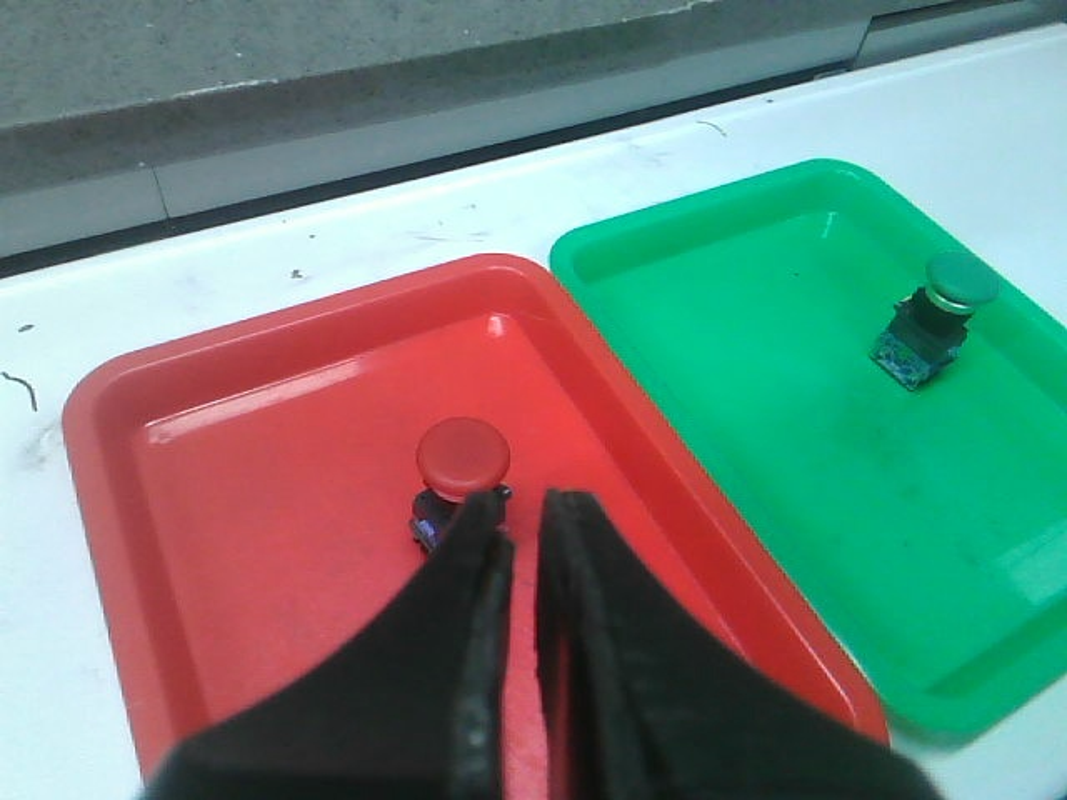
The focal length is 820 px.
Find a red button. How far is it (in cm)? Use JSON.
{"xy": [464, 457], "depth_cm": 33.0}
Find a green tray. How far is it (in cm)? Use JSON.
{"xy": [909, 509], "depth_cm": 42.6}
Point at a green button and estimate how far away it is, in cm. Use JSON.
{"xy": [957, 275], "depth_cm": 43.7}
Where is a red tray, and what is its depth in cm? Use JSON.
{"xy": [242, 454], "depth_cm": 40.9}
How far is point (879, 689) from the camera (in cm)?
33.7
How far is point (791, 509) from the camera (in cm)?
41.9
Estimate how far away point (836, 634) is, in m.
0.351
